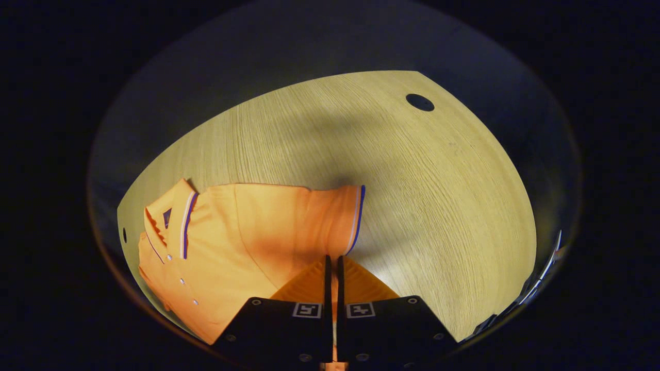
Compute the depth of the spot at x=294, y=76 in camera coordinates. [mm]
approx. 238 mm

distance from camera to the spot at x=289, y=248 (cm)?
approx. 16.0 cm

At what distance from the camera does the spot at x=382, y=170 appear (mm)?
approx. 188 mm

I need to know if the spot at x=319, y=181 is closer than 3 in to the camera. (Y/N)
N

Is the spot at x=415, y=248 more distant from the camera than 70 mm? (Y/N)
Y

